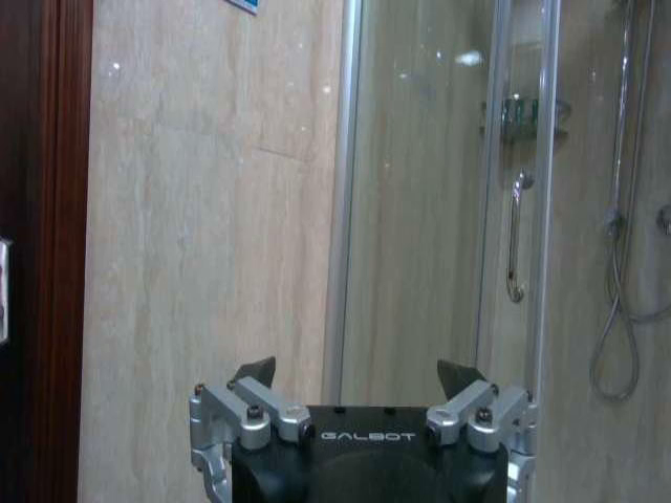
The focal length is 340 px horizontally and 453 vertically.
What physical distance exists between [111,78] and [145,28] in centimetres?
8.8

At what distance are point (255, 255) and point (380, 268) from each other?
0.271 m

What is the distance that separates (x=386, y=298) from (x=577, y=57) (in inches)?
42.49

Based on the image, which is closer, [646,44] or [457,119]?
[457,119]

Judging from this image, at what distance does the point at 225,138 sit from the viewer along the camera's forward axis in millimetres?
678

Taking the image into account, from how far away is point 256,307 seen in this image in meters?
0.737

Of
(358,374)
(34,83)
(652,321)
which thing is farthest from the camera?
(652,321)

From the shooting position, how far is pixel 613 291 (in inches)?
44.18

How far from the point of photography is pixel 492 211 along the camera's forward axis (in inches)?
22.17

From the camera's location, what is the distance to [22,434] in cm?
52.3

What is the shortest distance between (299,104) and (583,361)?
115.4cm

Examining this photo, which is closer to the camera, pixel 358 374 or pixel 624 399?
pixel 358 374

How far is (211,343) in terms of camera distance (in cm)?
68.0

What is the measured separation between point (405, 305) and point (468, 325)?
0.142m

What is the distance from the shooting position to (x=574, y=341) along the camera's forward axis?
1.206 meters

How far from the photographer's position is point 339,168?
84.4cm

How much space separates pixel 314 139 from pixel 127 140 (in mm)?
382

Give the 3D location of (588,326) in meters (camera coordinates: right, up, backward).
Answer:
(0.860, -0.183, -1.175)

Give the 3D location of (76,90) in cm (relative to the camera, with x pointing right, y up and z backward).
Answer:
(-40.2, 18.9, -52.1)

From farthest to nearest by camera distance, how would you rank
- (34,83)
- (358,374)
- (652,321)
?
(652,321) → (358,374) → (34,83)

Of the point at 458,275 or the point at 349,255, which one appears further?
the point at 349,255

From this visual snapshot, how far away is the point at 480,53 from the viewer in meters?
0.590

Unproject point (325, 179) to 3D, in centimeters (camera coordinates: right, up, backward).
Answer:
(-3.4, 13.9, -83.5)
